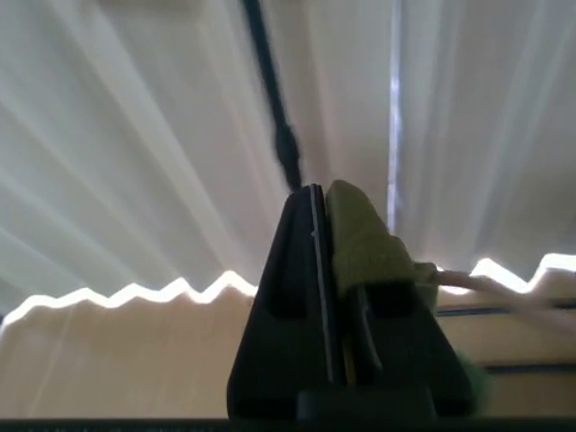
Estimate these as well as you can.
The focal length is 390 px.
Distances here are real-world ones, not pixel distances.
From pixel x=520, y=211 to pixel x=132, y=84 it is 35.6 inches.
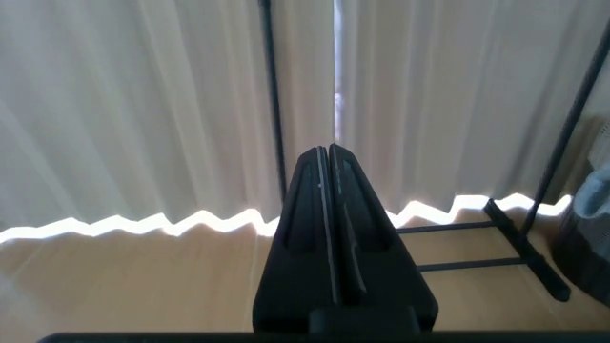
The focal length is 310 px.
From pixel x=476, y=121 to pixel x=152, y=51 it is 40.5 inches.
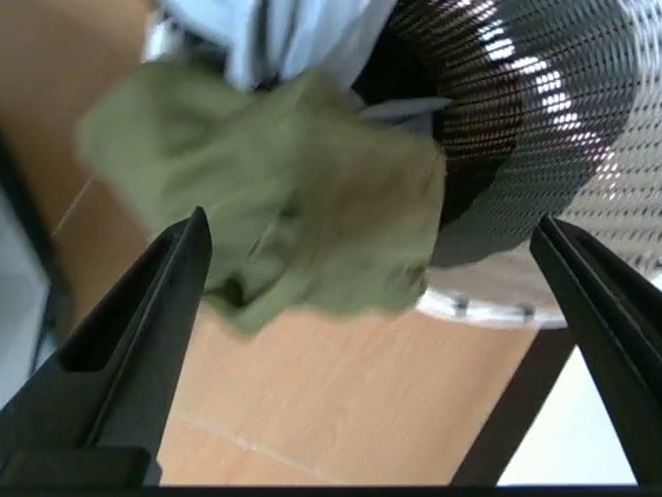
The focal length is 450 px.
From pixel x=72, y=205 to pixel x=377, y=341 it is 18.9 inches.
